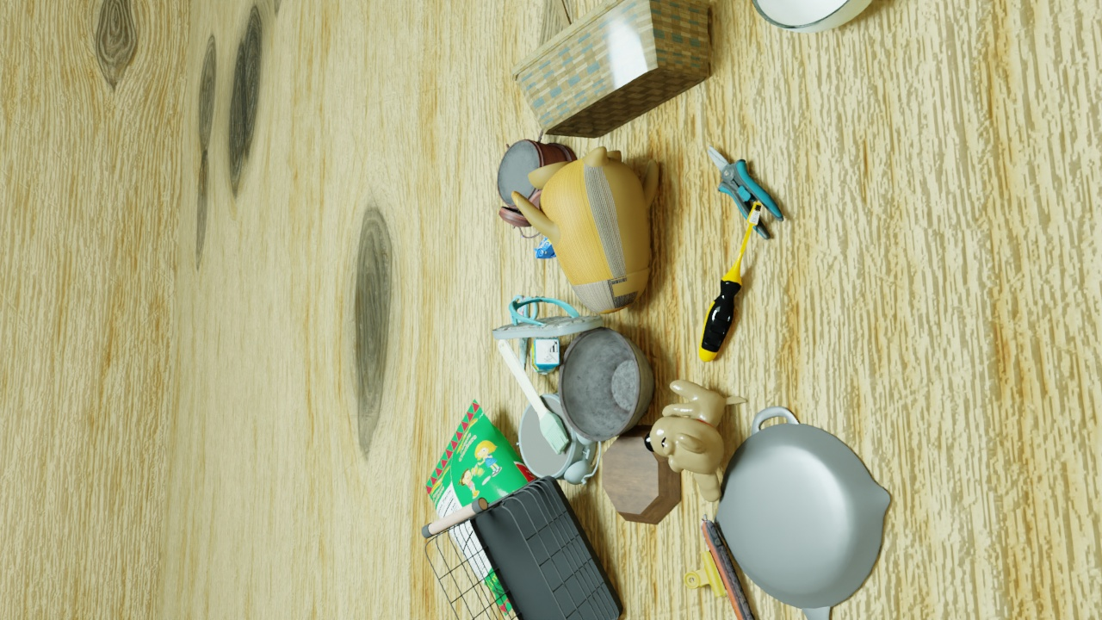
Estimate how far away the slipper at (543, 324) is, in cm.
108.0
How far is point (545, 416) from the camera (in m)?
1.12
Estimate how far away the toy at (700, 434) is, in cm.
90.7
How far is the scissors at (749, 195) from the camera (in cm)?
92.5
